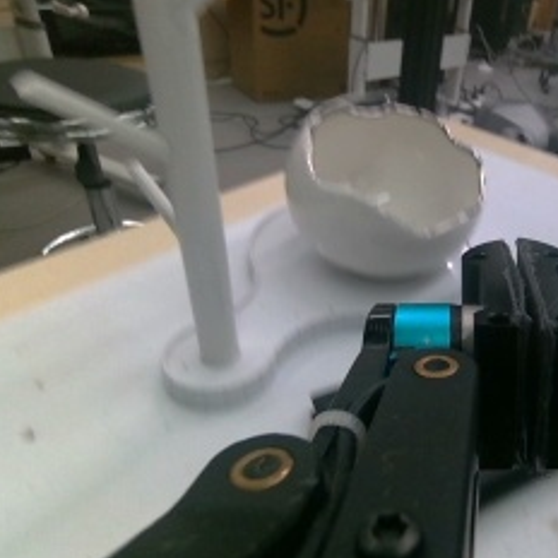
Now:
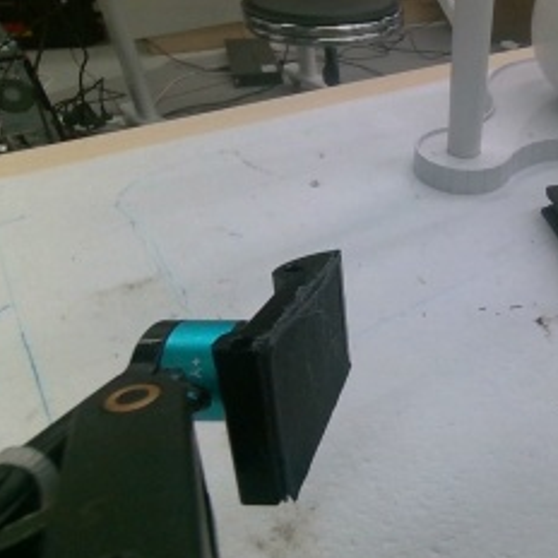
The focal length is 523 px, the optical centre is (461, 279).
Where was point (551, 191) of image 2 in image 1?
[316, 400]
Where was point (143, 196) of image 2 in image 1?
out of view
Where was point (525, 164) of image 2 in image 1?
[294, 350]
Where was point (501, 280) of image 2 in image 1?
hidden
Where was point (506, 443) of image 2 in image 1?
out of view
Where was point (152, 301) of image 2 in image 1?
out of view
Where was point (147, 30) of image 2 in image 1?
out of view
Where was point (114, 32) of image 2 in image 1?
out of view
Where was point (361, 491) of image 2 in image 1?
out of view
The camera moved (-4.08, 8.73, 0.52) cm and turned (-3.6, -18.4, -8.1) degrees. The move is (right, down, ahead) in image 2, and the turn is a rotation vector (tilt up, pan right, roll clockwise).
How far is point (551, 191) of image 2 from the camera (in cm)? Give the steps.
In image 1: (316, 400)
Lens distortion: small
With the camera's turn undone = (316, 400) rotated by (3.6, 18.4, 8.1) degrees = (475, 353)
Disparity in y = 353 − 191 = 162 px
Pixels from centre = 353 − 279 = 74 px
Depth = (focal length × move down − pixels from centre × move ahead) / disparity = (523 × 8.73 − 74 × 0.52) / 162 = (4565.79 − 38.48) / 162 = 4527.31 / 162 = 27.9 cm
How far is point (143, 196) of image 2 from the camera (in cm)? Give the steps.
In image 1: out of view, so can't triangulate
Depth by eye ≈ 27.2 cm
